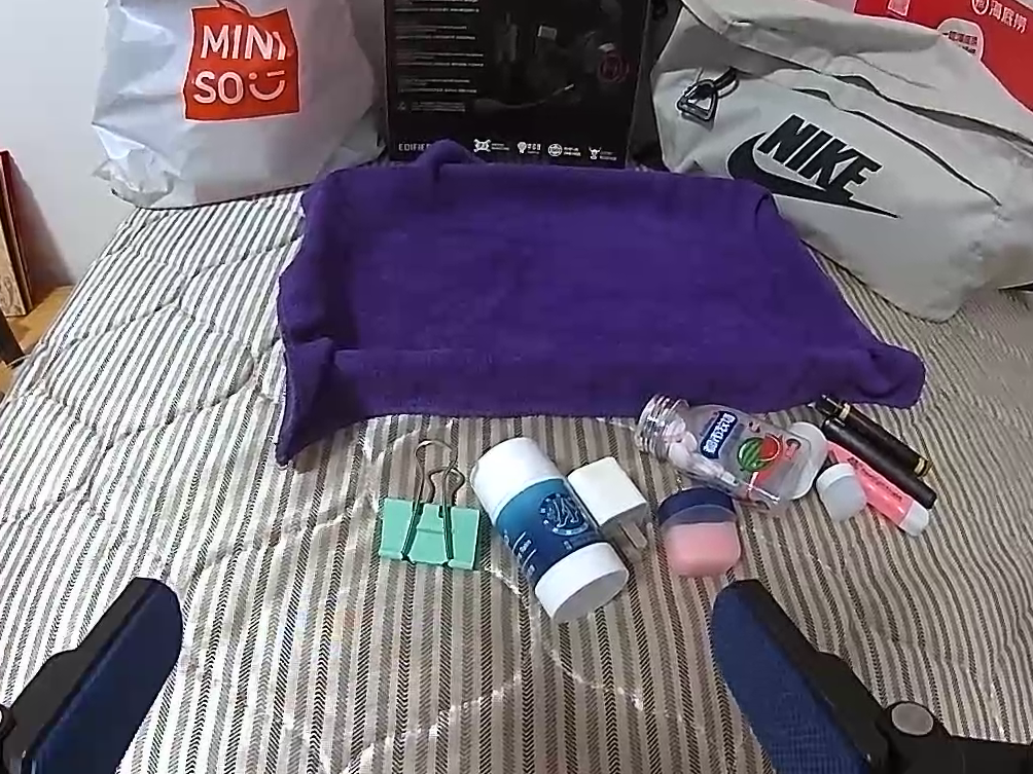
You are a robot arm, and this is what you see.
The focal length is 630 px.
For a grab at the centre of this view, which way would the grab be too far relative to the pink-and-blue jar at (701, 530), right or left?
left
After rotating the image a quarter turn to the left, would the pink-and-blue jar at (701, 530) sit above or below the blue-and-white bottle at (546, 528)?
above
